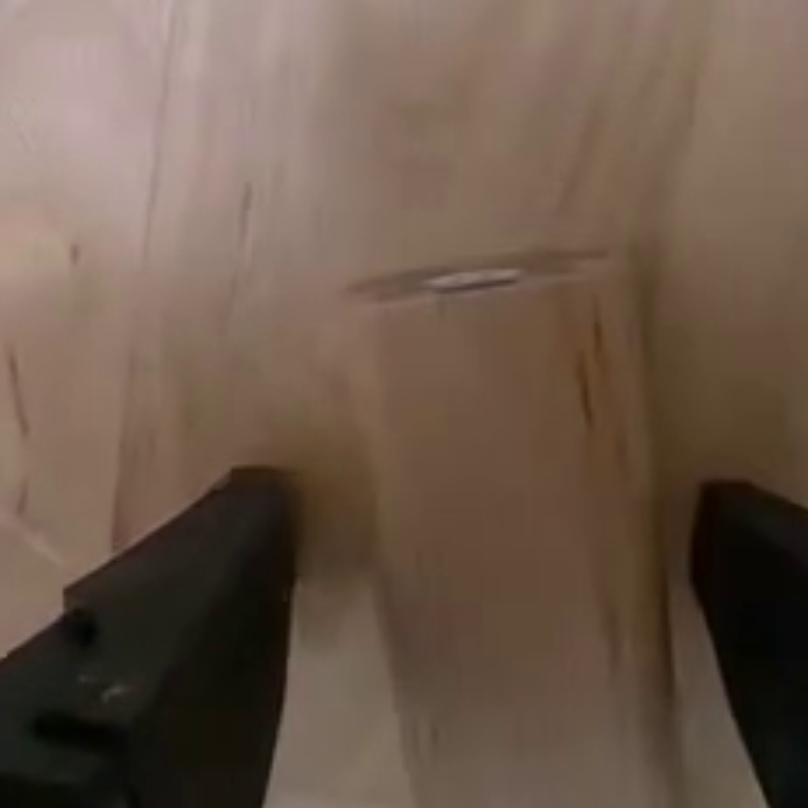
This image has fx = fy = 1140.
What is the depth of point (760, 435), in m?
0.098
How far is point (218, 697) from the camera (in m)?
0.083
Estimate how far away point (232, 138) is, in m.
0.093
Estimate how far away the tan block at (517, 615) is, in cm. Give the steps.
Real size ≈ 2.4 cm
Edges: (385, 628), (661, 603)
Apparent size = √((661 − 385)² + (628 − 603)²) = 277 px
Depth = focal length × real size / apparent size = 1140 × 2.4 / 277 = 9.9 cm
